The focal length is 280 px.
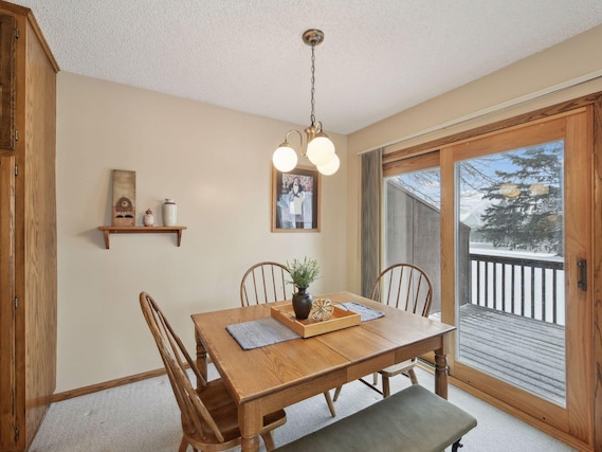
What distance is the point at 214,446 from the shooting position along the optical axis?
3.70 feet

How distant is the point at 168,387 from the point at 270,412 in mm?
1731

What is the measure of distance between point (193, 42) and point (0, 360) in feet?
6.93

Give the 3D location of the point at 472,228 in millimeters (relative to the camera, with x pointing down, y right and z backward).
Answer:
(18, 1411, -2346)

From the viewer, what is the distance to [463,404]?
2100mm

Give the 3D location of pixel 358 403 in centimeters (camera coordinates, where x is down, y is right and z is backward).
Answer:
(132, 42, -211)

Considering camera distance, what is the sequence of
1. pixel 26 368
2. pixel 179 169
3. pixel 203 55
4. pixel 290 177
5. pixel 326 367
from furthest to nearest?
pixel 290 177 → pixel 179 169 → pixel 203 55 → pixel 26 368 → pixel 326 367

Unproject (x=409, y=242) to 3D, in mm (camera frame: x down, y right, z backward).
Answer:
(177, 1133, -2963)

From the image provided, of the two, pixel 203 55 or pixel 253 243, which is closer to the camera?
pixel 203 55

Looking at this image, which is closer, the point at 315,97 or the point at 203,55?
the point at 203,55

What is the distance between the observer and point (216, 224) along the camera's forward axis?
2754 millimetres

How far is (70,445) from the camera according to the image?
1708 millimetres

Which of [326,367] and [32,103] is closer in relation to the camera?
[326,367]

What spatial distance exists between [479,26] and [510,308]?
1930mm

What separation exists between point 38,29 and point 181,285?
6.50 feet

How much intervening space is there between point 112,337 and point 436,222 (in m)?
2.96

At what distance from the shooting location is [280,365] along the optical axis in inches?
45.7

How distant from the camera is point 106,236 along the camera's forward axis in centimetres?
222

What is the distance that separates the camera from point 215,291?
273 centimetres

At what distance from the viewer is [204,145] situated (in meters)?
2.69

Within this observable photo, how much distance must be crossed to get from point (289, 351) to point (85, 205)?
6.60 ft

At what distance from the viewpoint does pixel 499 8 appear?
1.52 metres

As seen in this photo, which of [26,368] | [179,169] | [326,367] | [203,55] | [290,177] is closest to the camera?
[326,367]
